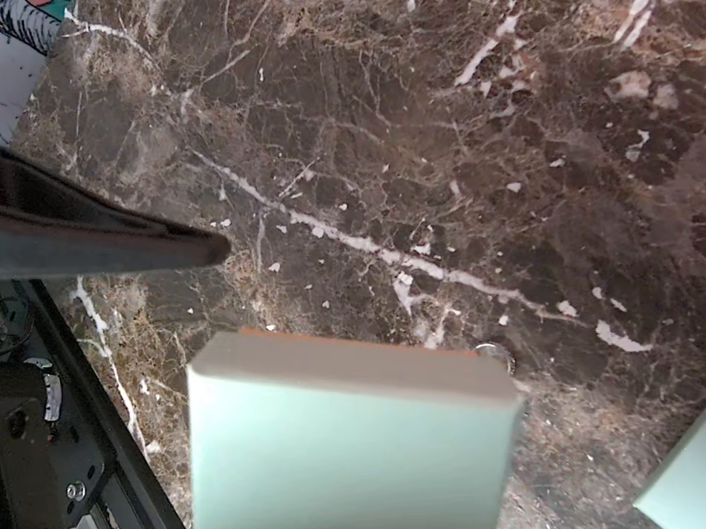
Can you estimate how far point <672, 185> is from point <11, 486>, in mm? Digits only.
261

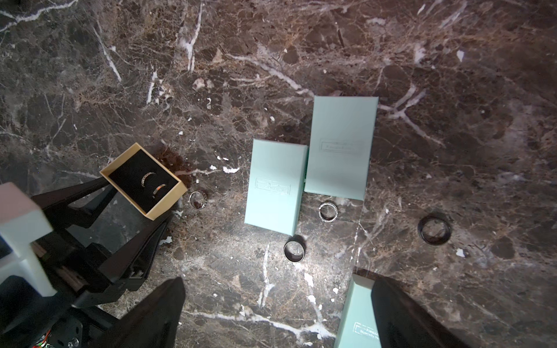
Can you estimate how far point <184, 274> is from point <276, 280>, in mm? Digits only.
124

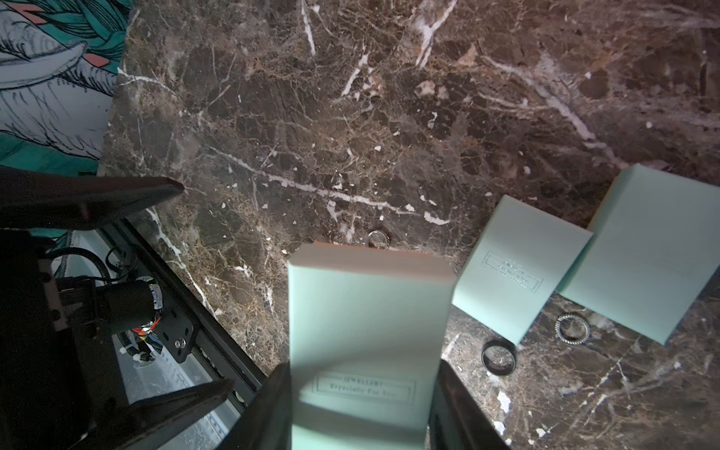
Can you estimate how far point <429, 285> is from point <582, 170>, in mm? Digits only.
173

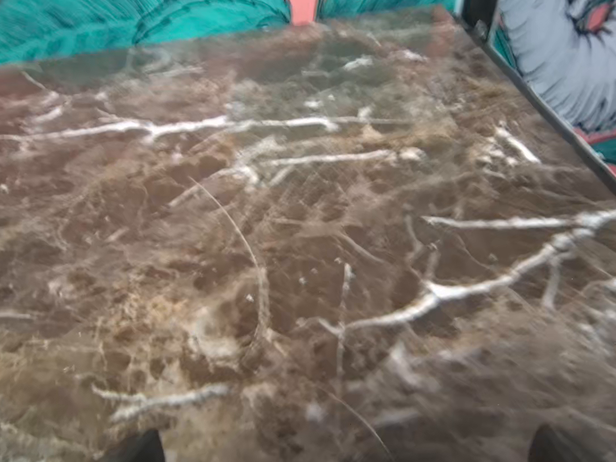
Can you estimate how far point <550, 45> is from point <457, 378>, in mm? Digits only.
333

